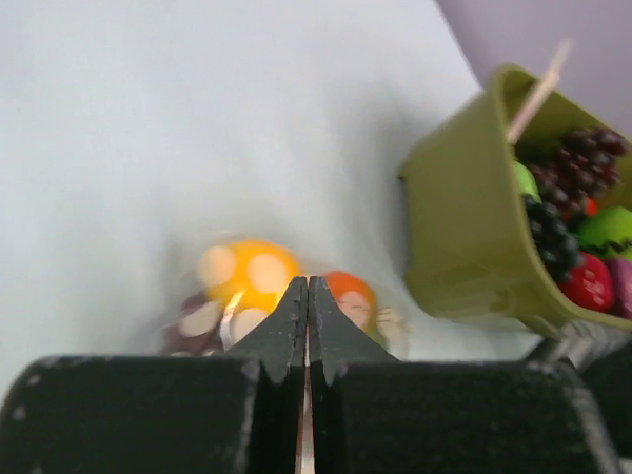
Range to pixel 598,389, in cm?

51.8 cm

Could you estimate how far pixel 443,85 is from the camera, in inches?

26.5 in

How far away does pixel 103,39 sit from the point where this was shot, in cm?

35.9 cm

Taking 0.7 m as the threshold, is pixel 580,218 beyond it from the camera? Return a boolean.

false

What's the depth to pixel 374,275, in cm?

46.1 cm

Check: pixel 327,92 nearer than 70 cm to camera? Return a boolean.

true

